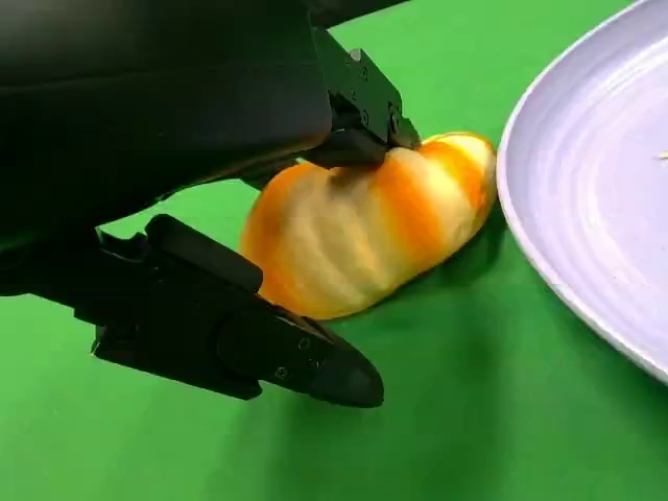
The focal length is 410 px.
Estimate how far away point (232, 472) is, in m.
0.14
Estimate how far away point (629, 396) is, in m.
0.10
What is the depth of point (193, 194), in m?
0.33
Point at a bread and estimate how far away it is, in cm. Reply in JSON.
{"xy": [355, 235], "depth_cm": 13.5}
